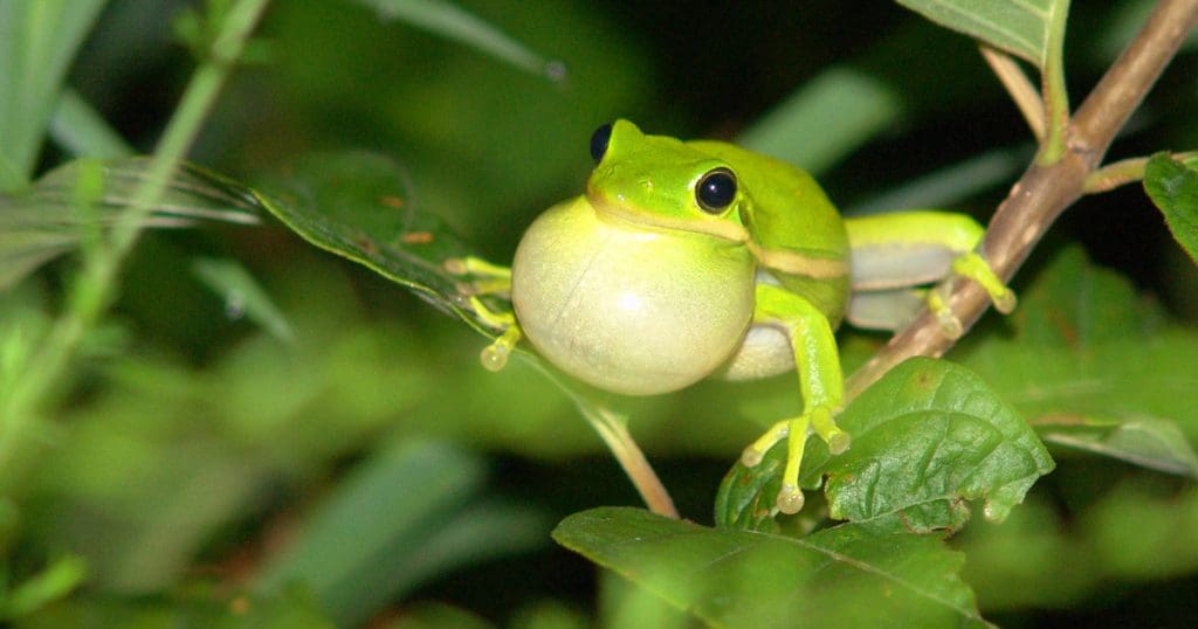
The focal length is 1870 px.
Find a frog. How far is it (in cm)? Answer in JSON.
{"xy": [718, 282], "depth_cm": 17.3}
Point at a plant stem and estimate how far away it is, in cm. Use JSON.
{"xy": [631, 458], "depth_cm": 18.0}
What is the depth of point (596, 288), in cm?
17.0
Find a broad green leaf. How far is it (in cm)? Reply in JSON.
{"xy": [780, 572], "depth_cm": 15.0}
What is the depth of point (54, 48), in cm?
18.6
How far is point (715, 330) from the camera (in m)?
0.171
